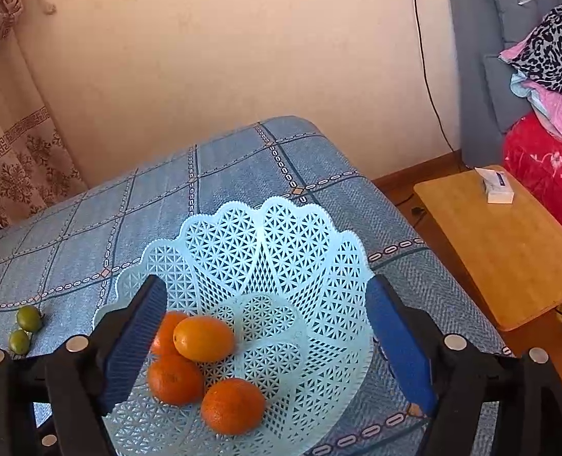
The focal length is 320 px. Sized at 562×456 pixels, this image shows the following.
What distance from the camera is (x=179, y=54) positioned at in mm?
949

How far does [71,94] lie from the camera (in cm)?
92.6

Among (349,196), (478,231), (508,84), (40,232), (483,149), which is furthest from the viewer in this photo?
(483,149)

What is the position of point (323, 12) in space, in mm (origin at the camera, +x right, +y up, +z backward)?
(165, 776, -944)

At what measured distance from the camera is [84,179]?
3.747ft

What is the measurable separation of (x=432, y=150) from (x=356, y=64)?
601mm

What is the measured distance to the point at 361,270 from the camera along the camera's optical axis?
0.18 meters

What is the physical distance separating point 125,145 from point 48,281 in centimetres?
90.1

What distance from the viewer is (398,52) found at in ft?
3.53

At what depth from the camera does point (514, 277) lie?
633mm

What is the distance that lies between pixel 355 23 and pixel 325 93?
0.31 metres

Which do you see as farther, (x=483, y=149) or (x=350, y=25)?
(x=483, y=149)

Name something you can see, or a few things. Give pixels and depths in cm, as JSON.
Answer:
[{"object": "light blue lattice basket", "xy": [268, 231], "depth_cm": 26.4}, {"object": "bowl", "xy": [275, 328], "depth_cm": 23.0}, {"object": "low wooden side table", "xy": [503, 246], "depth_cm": 71.1}, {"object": "white box", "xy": [495, 185], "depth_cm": 82.2}]

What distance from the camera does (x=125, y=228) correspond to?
40.4cm

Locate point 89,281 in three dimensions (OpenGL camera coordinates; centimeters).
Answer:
(-23.7, -7.3, -33.9)

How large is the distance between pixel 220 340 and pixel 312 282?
80 millimetres

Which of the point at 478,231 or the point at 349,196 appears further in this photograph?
the point at 478,231

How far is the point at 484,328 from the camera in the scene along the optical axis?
0.613ft
